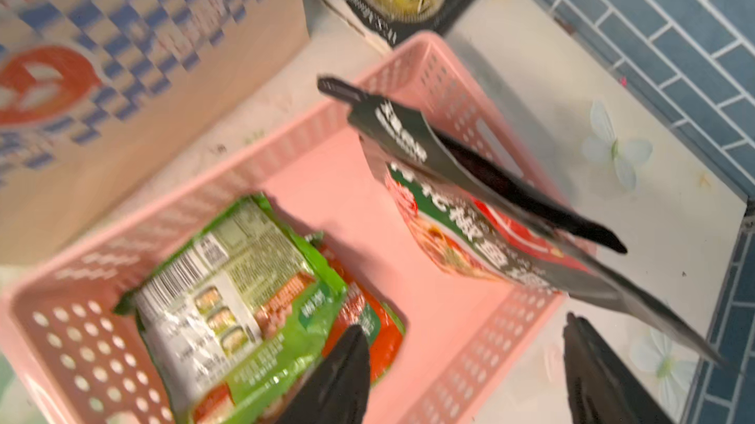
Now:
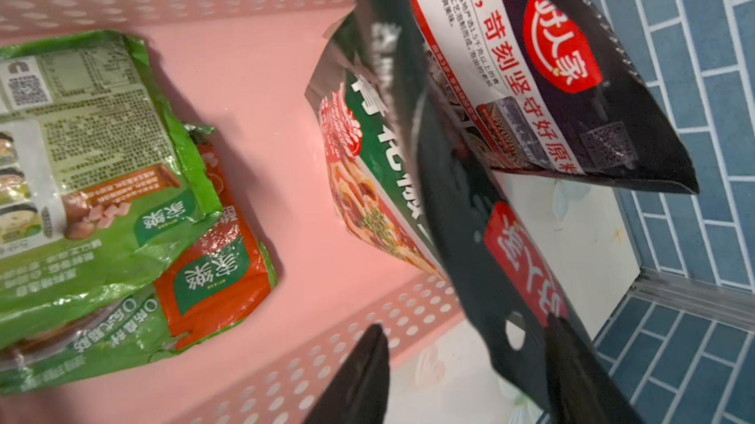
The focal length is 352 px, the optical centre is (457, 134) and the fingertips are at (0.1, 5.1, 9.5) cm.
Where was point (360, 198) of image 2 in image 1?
[434, 242]
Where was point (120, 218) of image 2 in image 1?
[288, 316]
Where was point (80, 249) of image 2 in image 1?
[273, 344]
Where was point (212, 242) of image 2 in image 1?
[349, 313]
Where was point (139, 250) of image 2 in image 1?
[306, 332]
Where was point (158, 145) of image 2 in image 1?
[293, 258]
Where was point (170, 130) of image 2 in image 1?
[298, 244]
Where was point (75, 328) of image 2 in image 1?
[288, 399]
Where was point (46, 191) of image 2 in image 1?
[243, 314]
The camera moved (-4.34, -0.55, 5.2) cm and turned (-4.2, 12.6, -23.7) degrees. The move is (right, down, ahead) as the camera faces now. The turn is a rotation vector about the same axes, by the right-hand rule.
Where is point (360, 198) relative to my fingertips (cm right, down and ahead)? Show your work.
In image 1: (434, 242)
Lens distortion: small, but non-square pixels can throw off triangulation
Estimated depth ≈ 19.9 cm
Right of the camera ≈ -5.5 cm
Down from the camera ≈ 3.4 cm
From the fingertips = (right, down, depth) − fingertips = (-5.5, 3.4, 19.9) − (0.1, 5.1, 9.5) = (-5.6, -1.7, 10.4) cm
If I closed now, would that point be between the fingertips? no
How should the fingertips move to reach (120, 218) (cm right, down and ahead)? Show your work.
In image 1: (288, 316)
Lens distortion: small, but non-square pixels can throw off triangulation
Estimated depth ≈ 20.0 cm
Right of the camera ≈ -19.3 cm
Down from the camera ≈ 4.4 cm
From the fingertips = (right, down, depth) − fingertips = (-19.3, 4.4, 20.0) − (0.1, 5.1, 9.5) = (-19.4, -0.7, 10.5) cm
If I closed now, would that point be between the fingertips? no
